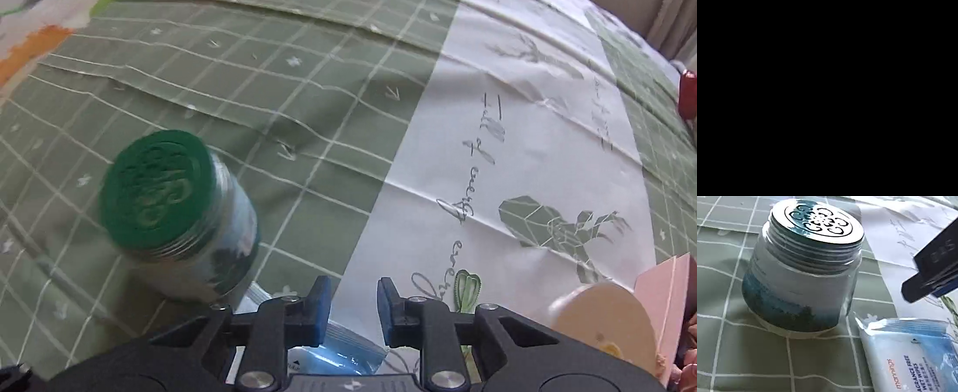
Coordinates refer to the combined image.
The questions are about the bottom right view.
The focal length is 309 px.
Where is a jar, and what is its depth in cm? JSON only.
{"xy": [805, 274], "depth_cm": 18.5}
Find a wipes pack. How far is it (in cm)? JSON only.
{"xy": [924, 369], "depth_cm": 21.3}
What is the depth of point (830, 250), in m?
0.180
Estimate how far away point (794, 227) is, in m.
0.178
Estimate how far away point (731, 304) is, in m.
0.218
